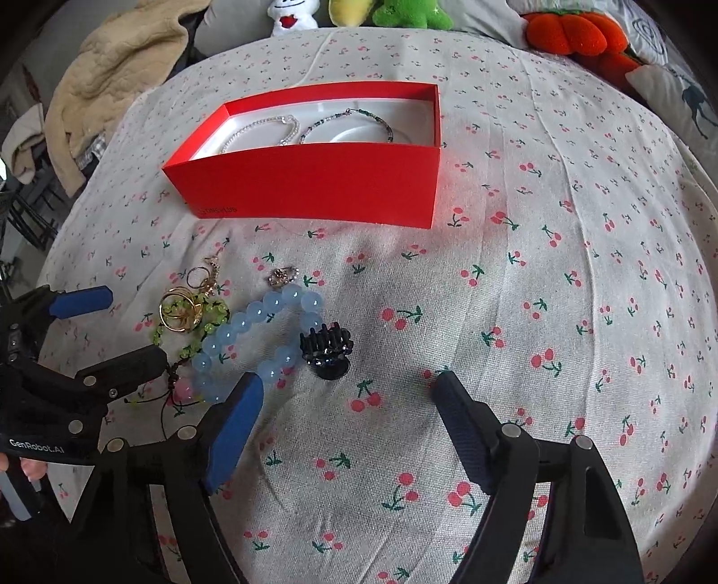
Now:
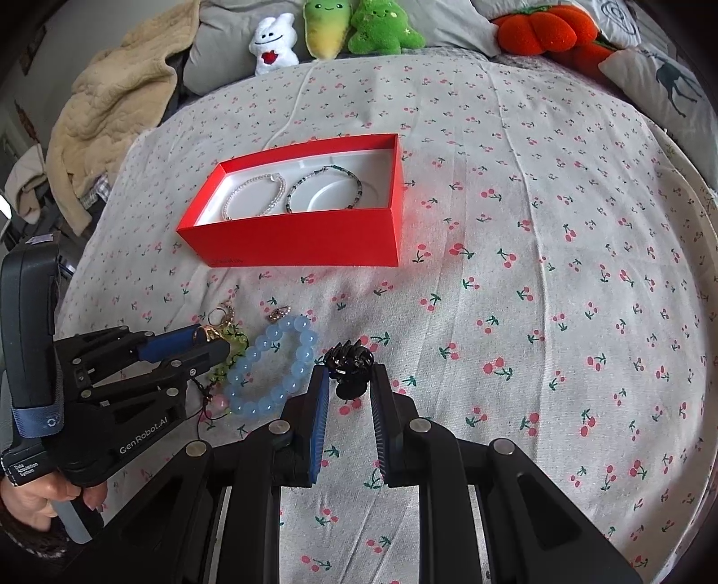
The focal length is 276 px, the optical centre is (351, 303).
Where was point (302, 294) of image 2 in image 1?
[308, 250]
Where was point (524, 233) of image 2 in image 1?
[567, 214]
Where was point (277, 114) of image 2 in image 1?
[292, 71]
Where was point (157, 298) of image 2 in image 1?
[134, 252]
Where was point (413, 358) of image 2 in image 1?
[449, 343]
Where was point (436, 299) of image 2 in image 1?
[479, 272]
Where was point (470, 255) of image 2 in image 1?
[514, 226]
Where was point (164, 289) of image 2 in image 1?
[143, 241]
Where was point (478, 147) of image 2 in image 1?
[512, 123]
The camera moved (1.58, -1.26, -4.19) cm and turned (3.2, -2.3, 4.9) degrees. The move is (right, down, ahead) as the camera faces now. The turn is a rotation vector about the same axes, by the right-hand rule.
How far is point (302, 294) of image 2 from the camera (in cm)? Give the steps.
In image 1: (308, 250)
Lens distortion: small
Corrected for the turn = (308, 250) rotated by (-3.2, 2.3, -4.9) degrees = (316, 269)
Disparity in y = 269 - 294 = -25 px
Pixels from centre = 269 - 303 = -34 px
Depth = (focal length * move down - pixels from centre * move ahead) / disparity = (276 * (-1.26) - (-34) * (-4.19)) / (-25) = (-347.76 - 142.46) / (-25) = -490.22 / (-25) = 19.6 cm
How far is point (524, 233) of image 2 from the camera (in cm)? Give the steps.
In image 1: (567, 214)
Lens distortion: too large to triangulate
Depth by eye: about 18.2 cm
